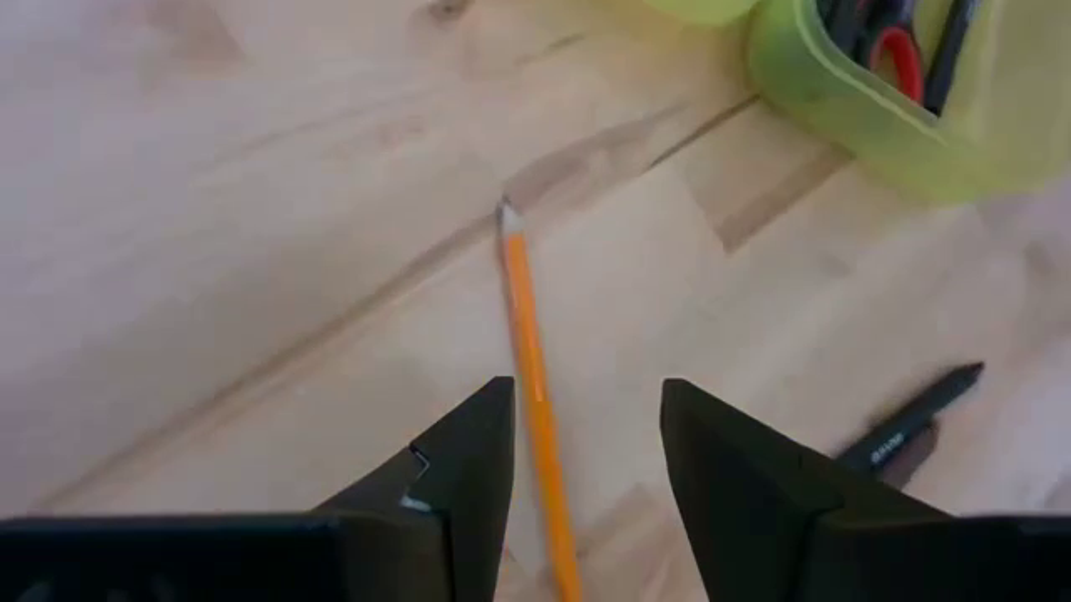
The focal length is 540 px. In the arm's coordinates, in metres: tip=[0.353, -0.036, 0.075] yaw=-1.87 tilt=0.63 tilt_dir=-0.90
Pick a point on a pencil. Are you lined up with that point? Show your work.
Pencil: pixel (532, 368)
Going straight down, the gripper lands at: (490, 399)
Gap right in the image ≈ 0.013 m
Gap up in the image ≈ 0.009 m
Image right, in the arm's axes = (cos(yaw), sin(yaw)) = (cos(-1.87), sin(-1.87)) = (-0.295, -0.956)
Image up, in the arm's axes = (-sin(yaw), cos(yaw)) = (0.956, -0.295)
Move = gap right · image right + gap up · image up = 0.013 · (-0.295, -0.956) + 0.009 · (0.956, -0.295) = (0.005, -0.015) m
Goal = tip + move = (0.353, -0.036) + (0.005, -0.015) = (0.358, -0.051) m
Distance to move = √(0.005² + (-0.015)²) = 0.016 m
Lined up (within 0.02 m)? 0.016 < 0.02, so yes
